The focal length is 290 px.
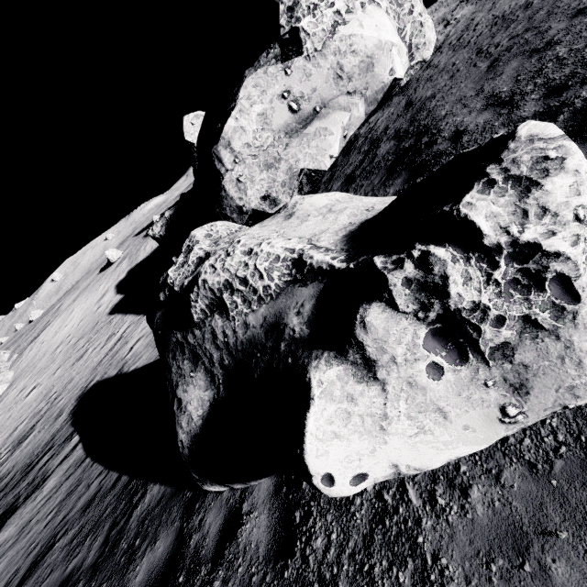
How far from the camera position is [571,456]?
6.84ft

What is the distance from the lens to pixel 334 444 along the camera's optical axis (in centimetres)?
234

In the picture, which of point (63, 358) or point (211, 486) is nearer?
point (211, 486)

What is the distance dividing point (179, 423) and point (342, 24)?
15.2 metres

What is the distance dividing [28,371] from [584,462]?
43072mm

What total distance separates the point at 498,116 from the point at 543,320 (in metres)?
6.78

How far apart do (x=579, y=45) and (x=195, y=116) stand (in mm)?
32324

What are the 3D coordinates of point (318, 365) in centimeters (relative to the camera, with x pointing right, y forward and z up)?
(22, 252, -62)

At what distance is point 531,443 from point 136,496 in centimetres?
734

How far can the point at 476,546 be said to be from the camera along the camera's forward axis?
83.0 inches

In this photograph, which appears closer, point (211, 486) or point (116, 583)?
point (211, 486)

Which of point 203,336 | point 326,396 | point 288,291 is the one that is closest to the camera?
point 326,396

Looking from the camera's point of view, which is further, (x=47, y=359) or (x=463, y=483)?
(x=47, y=359)

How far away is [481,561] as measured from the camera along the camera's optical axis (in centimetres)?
204

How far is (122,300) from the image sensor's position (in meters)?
31.0

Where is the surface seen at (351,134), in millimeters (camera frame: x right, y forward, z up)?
(2707, 13641, 7396)

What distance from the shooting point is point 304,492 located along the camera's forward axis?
3.40m

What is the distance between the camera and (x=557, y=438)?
221cm

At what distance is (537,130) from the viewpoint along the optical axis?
195 cm

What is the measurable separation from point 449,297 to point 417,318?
0.87 ft

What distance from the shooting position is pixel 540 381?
6.71 feet

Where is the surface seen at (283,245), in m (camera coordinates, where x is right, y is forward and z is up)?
(-0.11, 3.46, 0.57)

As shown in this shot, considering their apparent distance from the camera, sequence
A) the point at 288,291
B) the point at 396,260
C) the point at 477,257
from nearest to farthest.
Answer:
1. the point at 477,257
2. the point at 396,260
3. the point at 288,291
